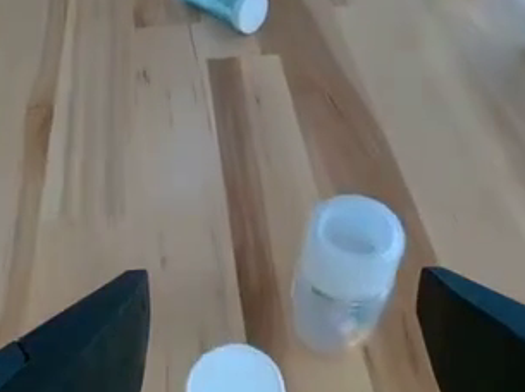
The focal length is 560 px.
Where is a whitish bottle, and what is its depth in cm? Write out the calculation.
Location: (345, 275)
Opposite edges: (296, 259), (393, 290)
Size in pixels = √((393 − 296)² + (290 − 259)²) = 102 px
True size ≈ 3.3 cm
Distance = focal length × true size / size in pixels = 560 × 3.3 / 102 = 18.1 cm
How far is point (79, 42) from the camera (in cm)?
35.0
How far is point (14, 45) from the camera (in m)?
0.35
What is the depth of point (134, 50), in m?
0.34
